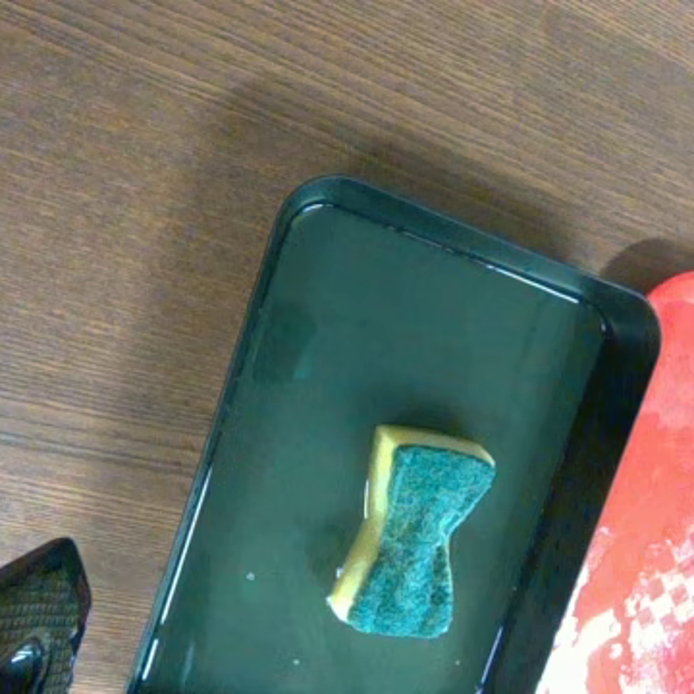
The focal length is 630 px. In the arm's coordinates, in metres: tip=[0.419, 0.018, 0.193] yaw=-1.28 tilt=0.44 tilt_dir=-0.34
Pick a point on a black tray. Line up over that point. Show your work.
Black tray: pixel (301, 330)
Going straight down, the gripper lands at: (279, 376)
Offset right in the picture ≈ 0.010 m
Offset up in the picture ≈ 0.021 m
Picture right, in the arm's axes = (cos(yaw), sin(yaw)) = (cos(-1.28), sin(-1.28)) = (0.287, -0.958)
Picture up, in the arm's axes = (-sin(yaw), cos(yaw)) = (0.958, 0.287)
Move = offset right × picture right + offset up × picture up = 0.010 × (0.287, -0.958) + 0.021 × (0.958, 0.287) = (0.023, -0.004) m
New position = tip + move = (0.419, 0.018) + (0.023, -0.004) = (0.442, 0.014) m
Length of the move = √(0.023² + (-0.004)²) = 0.023 m
Lined up before moving (within 0.02 m)? 0.023 ≥ 0.02, so no
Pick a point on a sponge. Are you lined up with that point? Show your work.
Sponge: pixel (407, 540)
Going straight down, the gripper lands at: (279, 376)
Offset right in the picture ≈ 0.055 m
Offset up in the picture ≈ -0.074 m
Picture right, in the arm's axes = (cos(yaw), sin(yaw)) = (cos(-1.28), sin(-1.28)) = (0.287, -0.958)
Picture up, in the arm's axes = (-sin(yaw), cos(yaw)) = (0.958, 0.287)
Move = offset right × picture right + offset up × picture up = 0.055 × (0.287, -0.958) + (-0.074) × (0.958, 0.287) = (-0.055, -0.074) m
New position = tip + move = (0.419, 0.018) + (-0.055, -0.074) = (0.364, -0.056) m
Length of the move = √((-0.055)² + (-0.074)²) = 0.092 m
Lined up (within 0.02 m)? 0.092 ≥ 0.02, so no
